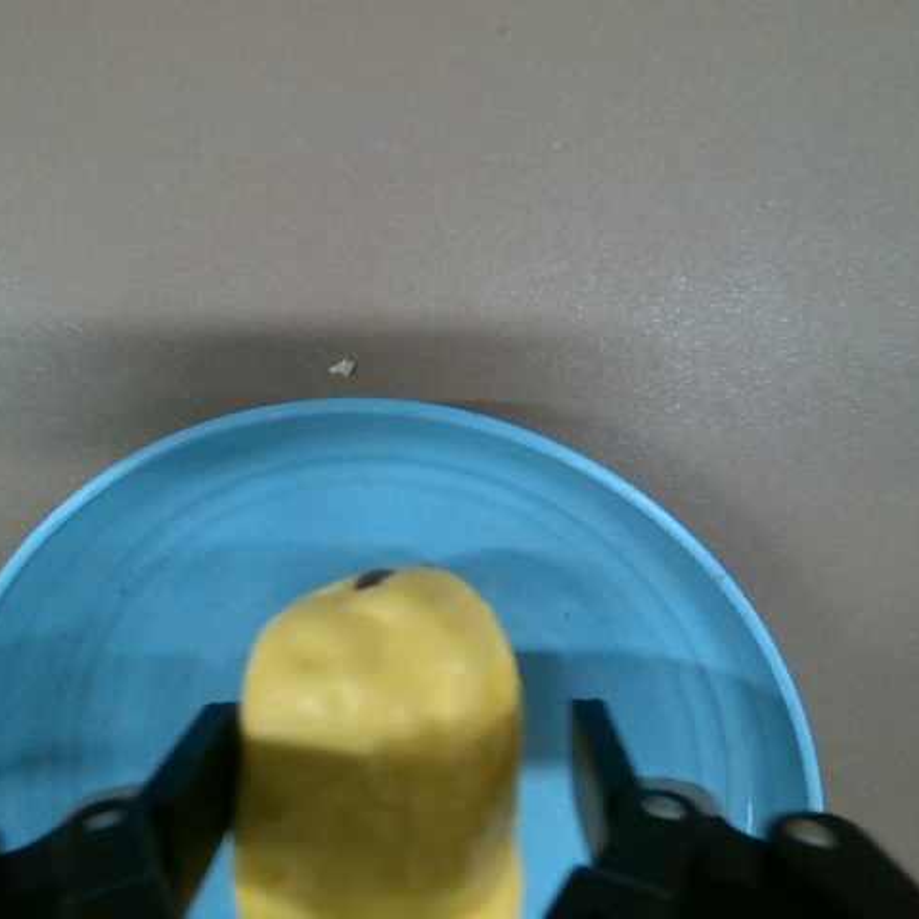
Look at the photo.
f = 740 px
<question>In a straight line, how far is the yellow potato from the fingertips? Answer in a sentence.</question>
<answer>The fingertips are 3.5 centimetres from the yellow potato.</answer>
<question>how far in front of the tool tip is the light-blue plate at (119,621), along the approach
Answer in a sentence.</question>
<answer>That'd be 1.3 centimetres.</answer>
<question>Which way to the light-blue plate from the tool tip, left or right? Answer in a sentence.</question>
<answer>I'd say left.</answer>
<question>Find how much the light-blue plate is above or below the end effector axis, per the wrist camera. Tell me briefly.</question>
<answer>Just 2.1 centimetres up.</answer>
